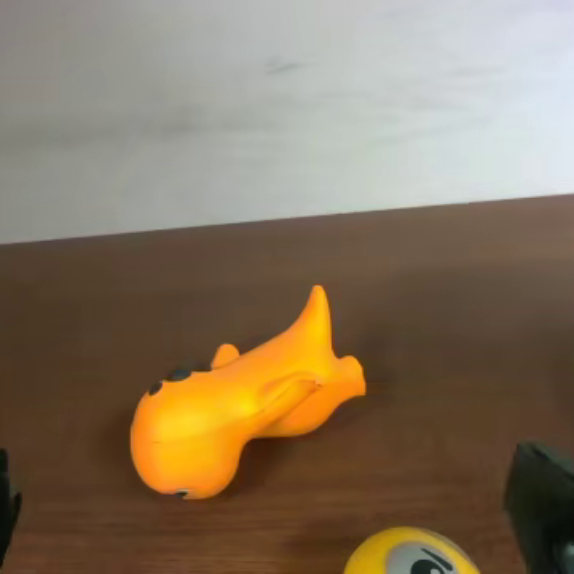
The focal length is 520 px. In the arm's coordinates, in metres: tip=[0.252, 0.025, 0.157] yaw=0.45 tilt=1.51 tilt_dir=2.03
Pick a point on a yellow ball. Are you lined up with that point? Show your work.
Yellow ball: at (404, 550)
Going straight down, the gripper lands: below the image
Gap right in the image ≈ 0.040 m
Gap up in the image ≈ 0.053 m
Image right, in the arm's axes = (cos(yaw), sin(yaw)) = (cos(0.45), sin(0.45)) = (0.900, 0.435)
Image up, in the arm's axes = (-sin(yaw), cos(yaw)) = (-0.435, 0.900)
Move = gap right × image right + gap up × image up = 0.040 × (0.900, 0.435) + 0.053 × (-0.435, 0.900) = (0.013, 0.065) m
New position = tip + move = (0.252, 0.025) + (0.013, 0.065) = (0.265, 0.090) m
Length of the move = √(0.013² + 0.065²) = 0.066 m
Lined up (within 0.02 m)? 0.066 ≥ 0.02, so no
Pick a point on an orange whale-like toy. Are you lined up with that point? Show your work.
Orange whale-like toy: at (270, 391)
Going straight down, the gripper lands: below the image
Gap right in the image ≈ -0.011 m
Gap up in the image ≈ 0.151 m
Image right, in the arm's axes = (cos(yaw), sin(yaw)) = (cos(0.45), sin(0.45)) = (0.900, 0.435)
Image up, in the arm's axes = (-sin(yaw), cos(yaw)) = (-0.435, 0.900)
Move = gap right × image right + gap up × image up = -0.011 × (0.900, 0.435) + 0.151 × (-0.435, 0.900) = (-0.076, 0.131) m
New position = tip + move = (0.252, 0.025) + (-0.076, 0.131) = (0.176, 0.156) m
Length of the move = √((-0.076)² + 0.131²) = 0.151 m
Lined up (within 0.02 m)? 0.151 ≥ 0.02, so no
